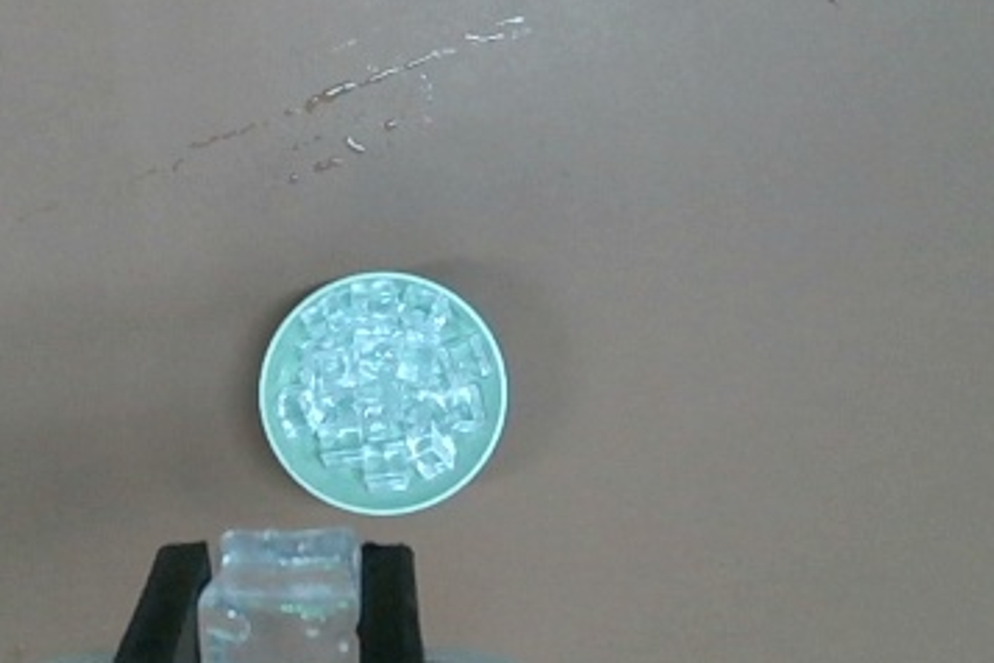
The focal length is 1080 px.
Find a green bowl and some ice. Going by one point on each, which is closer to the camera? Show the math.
Green bowl: pixel (469, 360), depth: about 60.1 cm
Ice: pixel (282, 597), depth: about 14.9 cm
Comparison: 14.9 < 60.1
Closer to the camera: ice
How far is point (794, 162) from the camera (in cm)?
62.7
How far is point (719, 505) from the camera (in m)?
0.645
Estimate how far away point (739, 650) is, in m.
0.653
